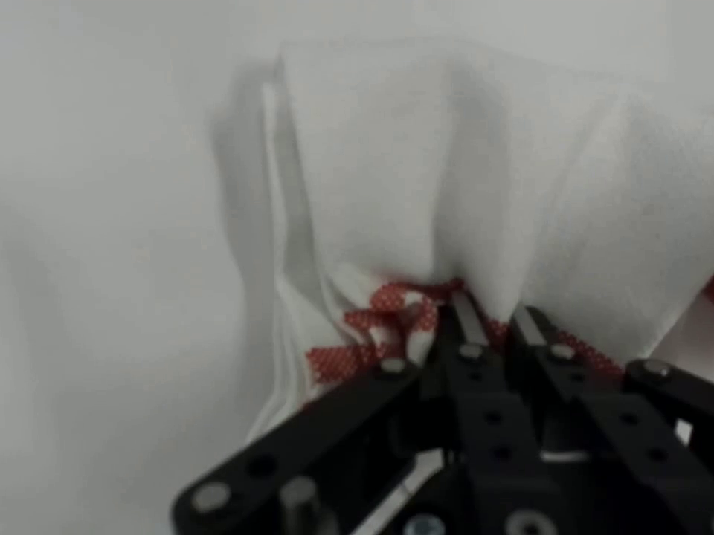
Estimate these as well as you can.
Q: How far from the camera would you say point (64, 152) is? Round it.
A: About 15 centimeters
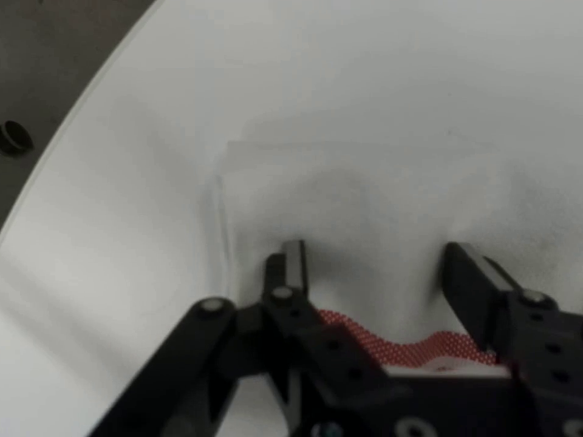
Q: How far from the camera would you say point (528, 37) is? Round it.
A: About 16 centimeters
